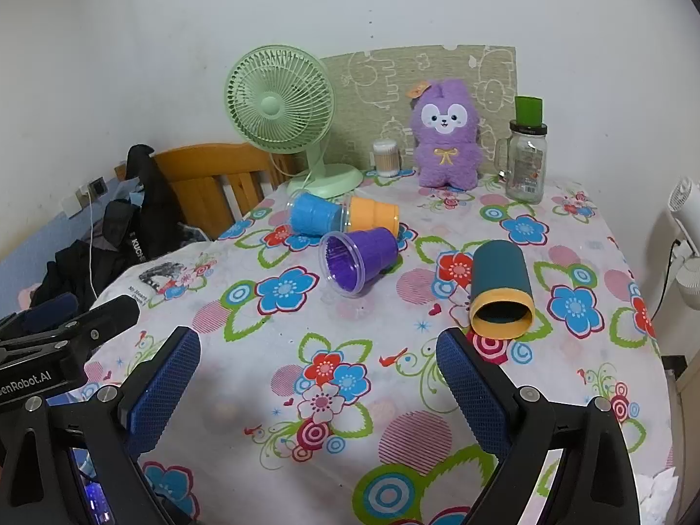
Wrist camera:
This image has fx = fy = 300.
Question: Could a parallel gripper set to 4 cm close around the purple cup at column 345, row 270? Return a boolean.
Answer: False

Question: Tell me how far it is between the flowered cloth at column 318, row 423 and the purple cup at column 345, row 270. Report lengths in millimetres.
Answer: Approximately 201 mm

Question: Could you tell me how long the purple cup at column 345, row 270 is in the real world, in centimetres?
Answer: Approximately 9.7 cm

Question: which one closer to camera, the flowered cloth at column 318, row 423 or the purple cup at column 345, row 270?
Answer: The flowered cloth

